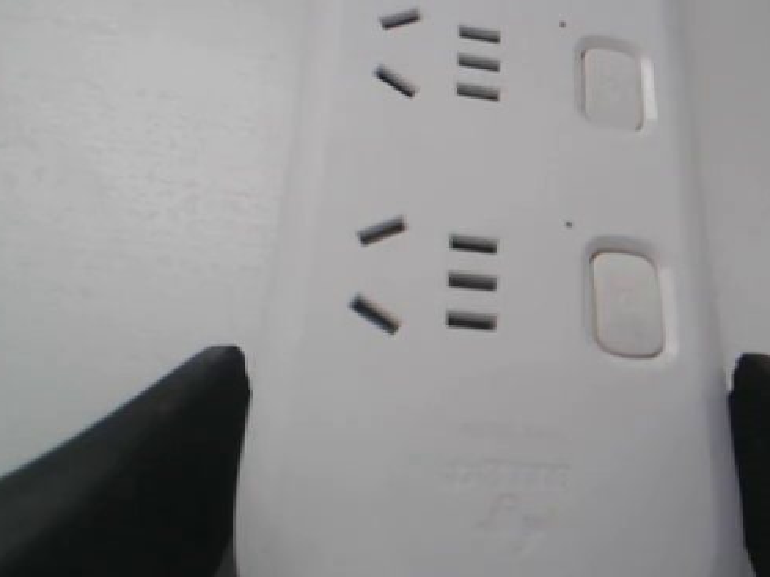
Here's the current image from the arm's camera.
**Question:** How far is the power strip at (489, 456) from the end of the gripper fingers in inches?
**Answer:** approximately 1.0 inches

